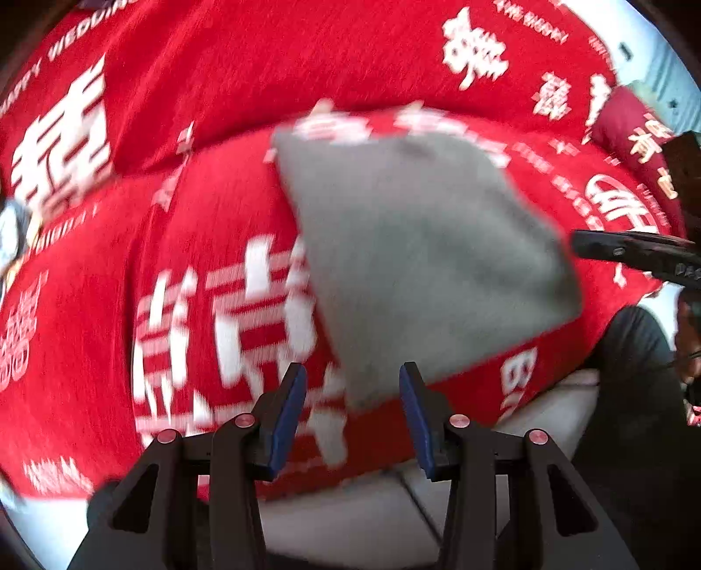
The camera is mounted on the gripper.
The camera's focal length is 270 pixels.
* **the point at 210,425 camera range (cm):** 16.3
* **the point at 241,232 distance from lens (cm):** 23.2
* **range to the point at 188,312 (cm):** 19.5
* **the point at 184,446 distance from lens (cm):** 6.2
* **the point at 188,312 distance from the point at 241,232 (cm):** 8.9
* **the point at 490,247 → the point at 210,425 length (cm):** 23.7
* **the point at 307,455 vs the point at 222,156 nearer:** point at 307,455
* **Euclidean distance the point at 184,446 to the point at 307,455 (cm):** 13.3
